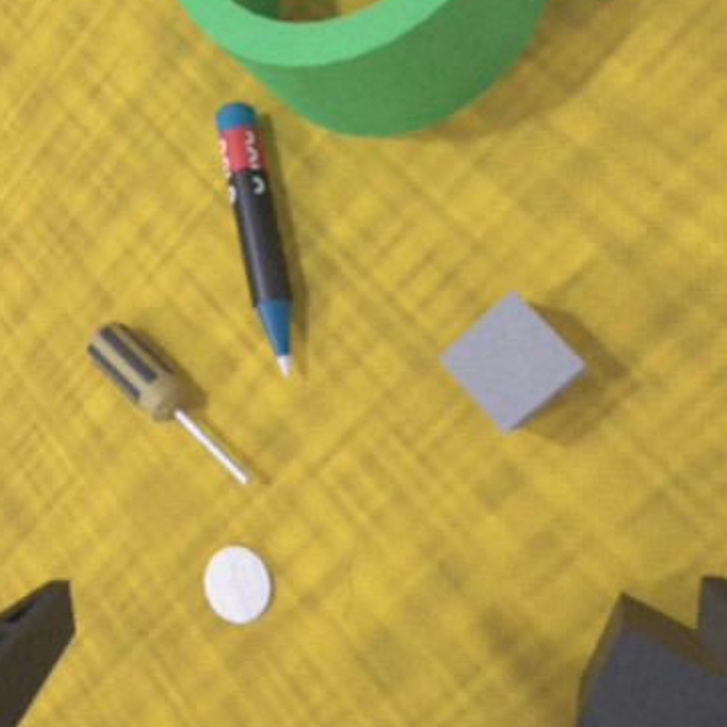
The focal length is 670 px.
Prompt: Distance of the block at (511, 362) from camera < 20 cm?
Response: yes

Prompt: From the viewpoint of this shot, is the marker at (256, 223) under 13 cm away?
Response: no

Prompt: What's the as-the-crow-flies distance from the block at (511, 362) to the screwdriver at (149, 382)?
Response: 11.2 cm

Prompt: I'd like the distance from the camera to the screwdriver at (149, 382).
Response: 20.8 cm

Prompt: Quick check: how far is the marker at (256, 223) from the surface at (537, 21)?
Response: 9.8 cm

